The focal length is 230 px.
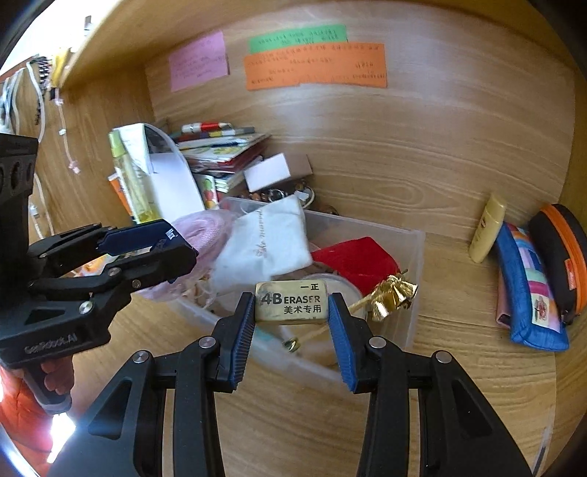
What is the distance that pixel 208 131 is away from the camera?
0.319m

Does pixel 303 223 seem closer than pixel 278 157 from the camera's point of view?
Yes

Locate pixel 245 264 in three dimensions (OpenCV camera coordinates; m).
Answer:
(-0.037, 0.018, 0.184)

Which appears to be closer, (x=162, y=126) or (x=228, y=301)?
(x=228, y=301)

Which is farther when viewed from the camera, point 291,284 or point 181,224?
point 181,224

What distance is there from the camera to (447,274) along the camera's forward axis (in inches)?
9.76

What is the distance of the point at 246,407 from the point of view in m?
0.161

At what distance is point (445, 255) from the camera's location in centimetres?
27.4

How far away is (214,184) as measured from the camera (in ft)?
0.970

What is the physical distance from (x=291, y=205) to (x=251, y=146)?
0.134 m

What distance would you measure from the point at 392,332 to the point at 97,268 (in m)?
0.464

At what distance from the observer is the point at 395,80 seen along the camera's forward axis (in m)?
0.206

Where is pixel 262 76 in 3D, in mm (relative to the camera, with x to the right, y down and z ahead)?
(-41, -249, 270)

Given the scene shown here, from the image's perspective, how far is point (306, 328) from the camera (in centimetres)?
14.3

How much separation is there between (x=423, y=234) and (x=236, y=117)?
32.9 centimetres

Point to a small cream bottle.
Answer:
(488,228)

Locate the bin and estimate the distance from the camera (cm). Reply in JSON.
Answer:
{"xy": [416, 278], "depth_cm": 16.0}

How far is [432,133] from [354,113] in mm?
109

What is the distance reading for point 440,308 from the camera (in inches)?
8.35
